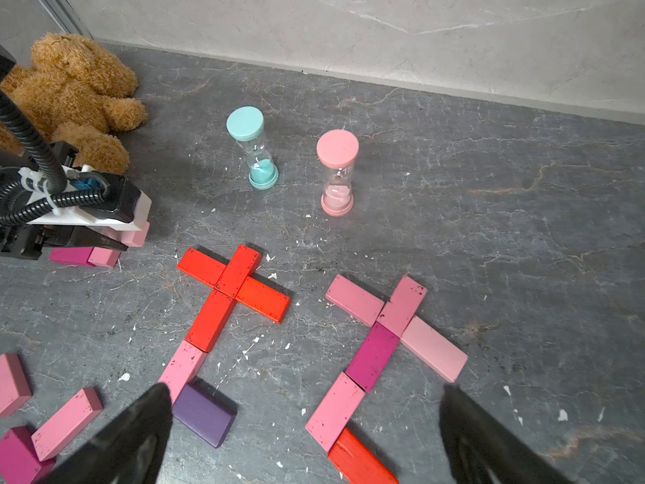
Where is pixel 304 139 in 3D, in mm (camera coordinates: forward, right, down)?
(423, -30, -149)

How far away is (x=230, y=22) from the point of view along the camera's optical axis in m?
0.498

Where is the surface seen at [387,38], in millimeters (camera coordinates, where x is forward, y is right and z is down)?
(441, 102, -303)

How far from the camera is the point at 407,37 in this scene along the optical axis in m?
0.431

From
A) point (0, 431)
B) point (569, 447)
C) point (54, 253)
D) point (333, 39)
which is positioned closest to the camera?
point (569, 447)

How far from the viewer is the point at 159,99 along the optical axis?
488 millimetres

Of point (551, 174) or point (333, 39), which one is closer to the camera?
point (551, 174)

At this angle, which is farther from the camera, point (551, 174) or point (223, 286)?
point (551, 174)

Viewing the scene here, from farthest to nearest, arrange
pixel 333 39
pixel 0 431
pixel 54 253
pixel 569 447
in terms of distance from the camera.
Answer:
1. pixel 333 39
2. pixel 54 253
3. pixel 0 431
4. pixel 569 447

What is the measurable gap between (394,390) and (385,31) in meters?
0.476

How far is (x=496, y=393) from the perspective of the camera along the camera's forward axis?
273 mm

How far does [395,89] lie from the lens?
0.455m

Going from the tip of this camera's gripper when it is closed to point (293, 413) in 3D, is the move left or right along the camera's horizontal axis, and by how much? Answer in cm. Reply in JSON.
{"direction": "left", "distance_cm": 2.6}

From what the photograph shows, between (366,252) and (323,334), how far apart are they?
10.7 cm

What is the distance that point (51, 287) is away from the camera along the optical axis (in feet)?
1.127

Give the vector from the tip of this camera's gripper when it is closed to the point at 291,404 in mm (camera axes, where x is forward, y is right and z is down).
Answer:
(181, -29, 105)

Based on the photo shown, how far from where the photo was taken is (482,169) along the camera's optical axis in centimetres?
38.0

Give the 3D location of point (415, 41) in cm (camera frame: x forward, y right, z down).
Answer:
(43.2, 14.3, -29.1)

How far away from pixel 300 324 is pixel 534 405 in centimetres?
23.7

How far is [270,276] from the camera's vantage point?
0.334 meters

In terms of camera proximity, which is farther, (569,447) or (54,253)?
(54,253)

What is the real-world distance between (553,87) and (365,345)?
1.507 ft

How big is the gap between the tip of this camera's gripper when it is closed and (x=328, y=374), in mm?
207

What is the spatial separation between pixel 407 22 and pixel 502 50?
142 mm

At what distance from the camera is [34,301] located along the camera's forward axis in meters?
0.337

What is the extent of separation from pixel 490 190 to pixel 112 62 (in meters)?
0.659

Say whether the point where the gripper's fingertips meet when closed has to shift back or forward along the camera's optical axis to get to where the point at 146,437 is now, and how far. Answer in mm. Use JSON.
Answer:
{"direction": "back", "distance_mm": 18}
